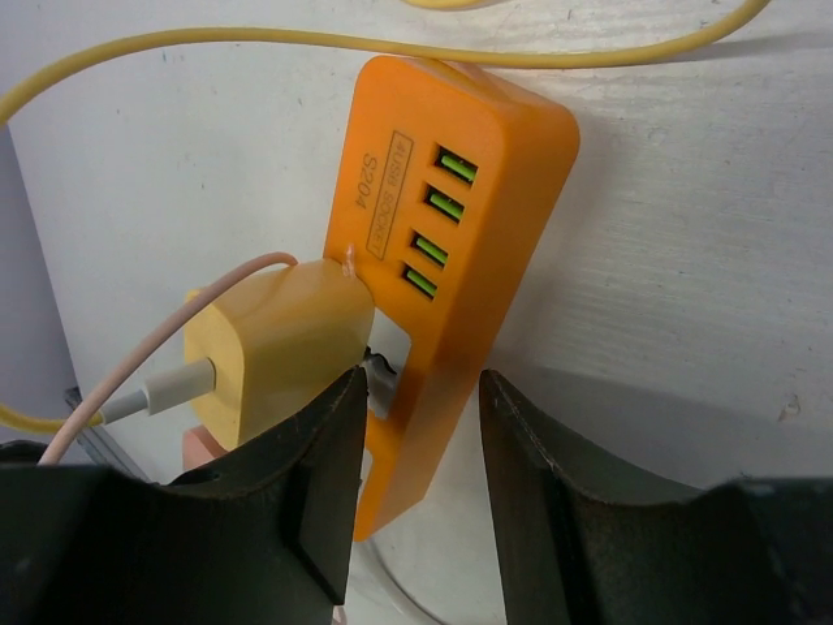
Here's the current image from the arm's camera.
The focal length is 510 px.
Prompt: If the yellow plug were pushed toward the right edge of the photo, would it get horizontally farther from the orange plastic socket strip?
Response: no

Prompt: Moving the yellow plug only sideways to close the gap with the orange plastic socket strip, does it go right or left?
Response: right

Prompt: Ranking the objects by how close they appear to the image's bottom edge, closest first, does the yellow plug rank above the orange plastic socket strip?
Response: yes

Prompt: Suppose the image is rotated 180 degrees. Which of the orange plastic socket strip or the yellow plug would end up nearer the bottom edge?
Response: the orange plastic socket strip

